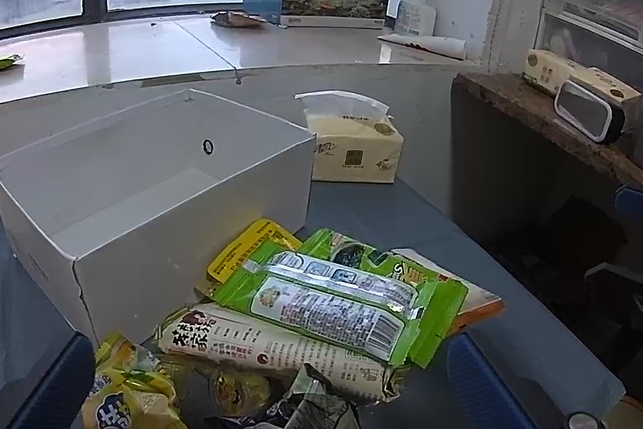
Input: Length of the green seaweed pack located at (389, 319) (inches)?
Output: 6.8 inches
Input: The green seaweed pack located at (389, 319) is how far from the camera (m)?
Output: 0.274 meters
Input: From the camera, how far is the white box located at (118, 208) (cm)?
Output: 50.7 centimeters
